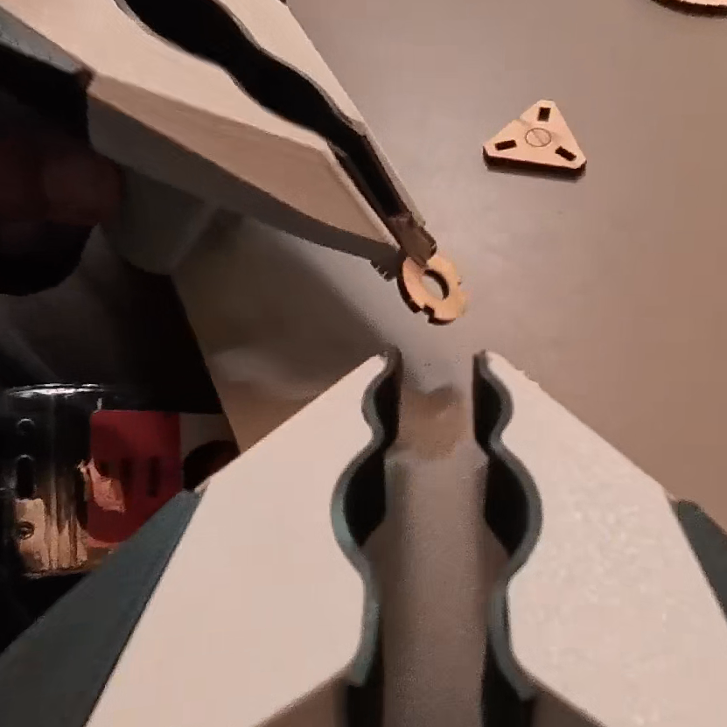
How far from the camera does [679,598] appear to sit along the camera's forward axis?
7.3 centimetres

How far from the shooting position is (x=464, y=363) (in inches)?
6.93

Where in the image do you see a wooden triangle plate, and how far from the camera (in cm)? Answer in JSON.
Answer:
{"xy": [534, 140], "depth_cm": 21.0}

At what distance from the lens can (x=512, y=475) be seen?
9.8cm

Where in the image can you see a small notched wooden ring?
(432, 285)

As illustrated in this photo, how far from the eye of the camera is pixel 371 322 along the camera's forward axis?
0.186 m

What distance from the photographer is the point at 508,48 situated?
0.237 meters

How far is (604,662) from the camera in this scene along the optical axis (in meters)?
0.067

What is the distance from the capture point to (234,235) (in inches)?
8.17

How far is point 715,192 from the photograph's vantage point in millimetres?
194
